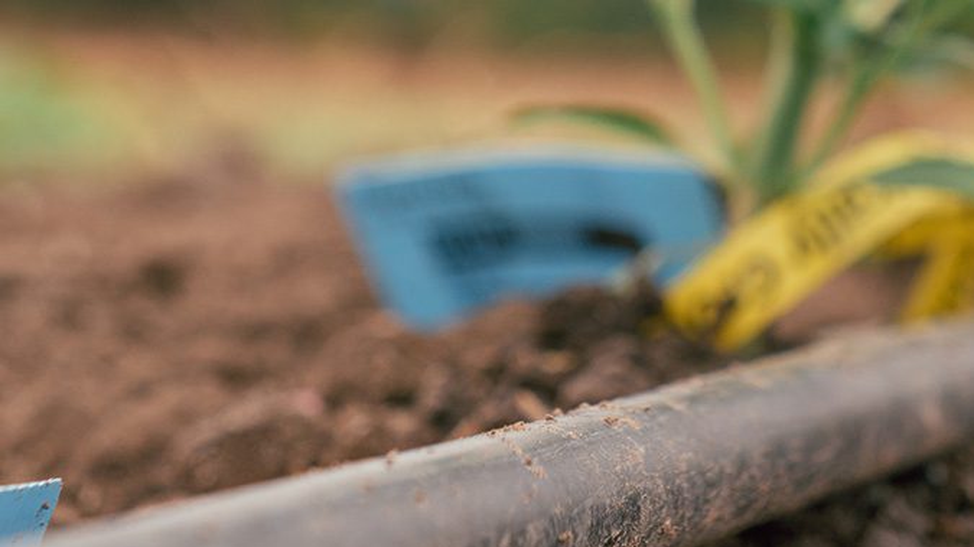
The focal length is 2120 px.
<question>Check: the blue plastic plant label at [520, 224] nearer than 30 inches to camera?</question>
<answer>Yes.</answer>
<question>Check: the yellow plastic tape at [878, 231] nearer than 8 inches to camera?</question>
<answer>No.</answer>
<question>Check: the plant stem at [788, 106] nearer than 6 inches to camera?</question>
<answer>No.</answer>
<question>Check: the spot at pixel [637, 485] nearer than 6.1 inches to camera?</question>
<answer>No.</answer>
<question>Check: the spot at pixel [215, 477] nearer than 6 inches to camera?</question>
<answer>No.</answer>
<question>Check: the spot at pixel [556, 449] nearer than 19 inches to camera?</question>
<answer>Yes.</answer>
